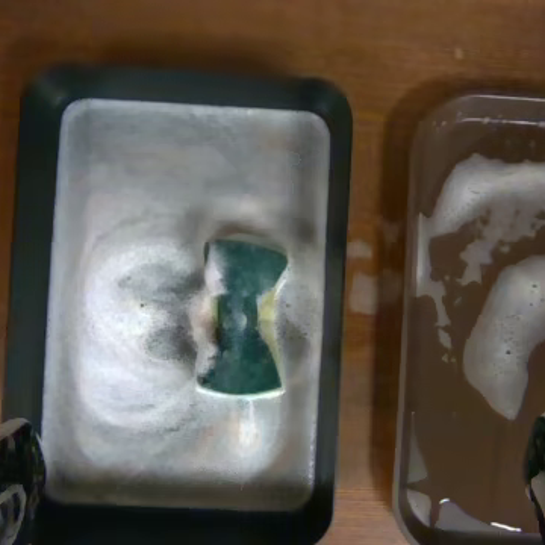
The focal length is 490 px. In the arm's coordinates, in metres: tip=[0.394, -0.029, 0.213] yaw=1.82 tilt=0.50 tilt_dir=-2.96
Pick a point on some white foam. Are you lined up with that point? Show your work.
White foam: at (526, 312)
Going straight down, the gripper lands at: (272, 346)
Offset right in the image ≈ 0.168 m
Offset up in the image ≈ 0.020 m
Image right, in the arm's axes = (cos(yaw), sin(yaw)) = (cos(1.82), sin(1.82)) = (-0.247, 0.969)
Image up, in the arm's axes = (-sin(yaw), cos(yaw)) = (-0.969, -0.247)
Move = offset right × image right + offset up × image up = 0.168 × (-0.247, 0.969) + 0.020 × (-0.969, -0.247) = (-0.061, 0.158) m
Goal = tip + move = (0.394, -0.029) + (-0.061, 0.158) = (0.333, 0.129) m
Length of the move = √((-0.061)² + 0.158²) = 0.169 m
Lined up (within 0.02 m)? 0.169 ≥ 0.02, so no
